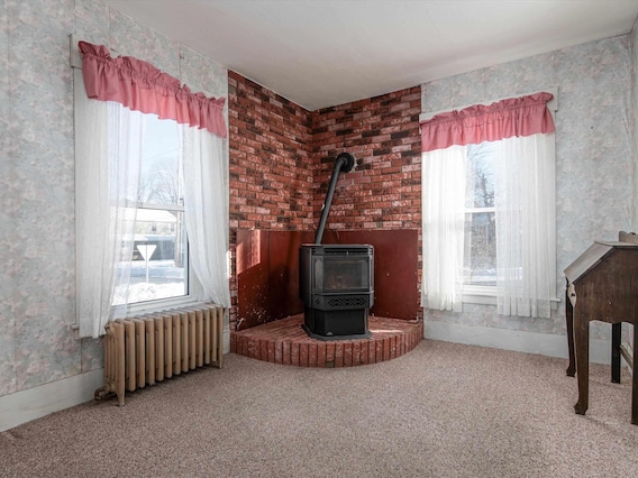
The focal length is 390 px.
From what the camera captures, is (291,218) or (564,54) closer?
(564,54)

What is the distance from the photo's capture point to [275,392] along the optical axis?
275 cm

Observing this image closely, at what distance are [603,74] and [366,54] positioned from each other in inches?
80.5

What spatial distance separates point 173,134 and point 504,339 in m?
3.62

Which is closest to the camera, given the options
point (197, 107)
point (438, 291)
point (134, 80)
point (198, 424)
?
point (198, 424)

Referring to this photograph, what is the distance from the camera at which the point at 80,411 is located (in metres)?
2.48

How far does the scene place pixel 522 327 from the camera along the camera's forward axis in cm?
370

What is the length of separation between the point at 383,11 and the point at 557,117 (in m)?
1.89

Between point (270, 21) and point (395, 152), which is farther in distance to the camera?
point (395, 152)

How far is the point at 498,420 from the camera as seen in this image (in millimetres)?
2307

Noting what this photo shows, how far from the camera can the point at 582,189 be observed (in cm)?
342

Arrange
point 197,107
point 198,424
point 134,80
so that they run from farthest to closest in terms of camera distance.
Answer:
point 197,107, point 134,80, point 198,424

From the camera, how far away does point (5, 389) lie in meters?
2.25

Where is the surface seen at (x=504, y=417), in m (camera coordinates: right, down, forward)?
(1.12, 1.08, 2.34)

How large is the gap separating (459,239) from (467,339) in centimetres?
103

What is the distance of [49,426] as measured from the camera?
2.27 meters

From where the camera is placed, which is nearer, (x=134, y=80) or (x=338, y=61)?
(x=134, y=80)

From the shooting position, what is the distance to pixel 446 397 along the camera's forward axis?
264cm

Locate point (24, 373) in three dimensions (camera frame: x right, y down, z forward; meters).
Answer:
(-1.79, 0.82, 2.34)

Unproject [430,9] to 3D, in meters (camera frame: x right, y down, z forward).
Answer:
(0.83, -1.70, 2.87)

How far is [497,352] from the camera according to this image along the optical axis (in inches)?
144

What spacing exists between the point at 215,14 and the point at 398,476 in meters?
3.19

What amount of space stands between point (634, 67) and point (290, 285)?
3698 mm
